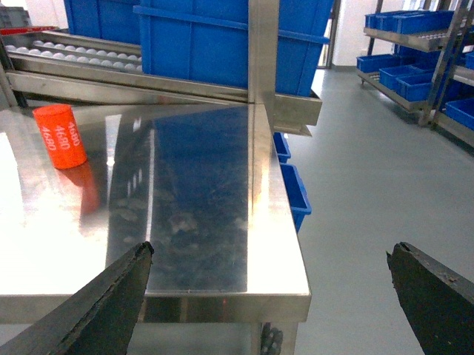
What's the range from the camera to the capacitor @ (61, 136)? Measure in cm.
Roughly 40.9 cm from the viewpoint.

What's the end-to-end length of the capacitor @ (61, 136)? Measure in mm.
Approximately 91 mm.

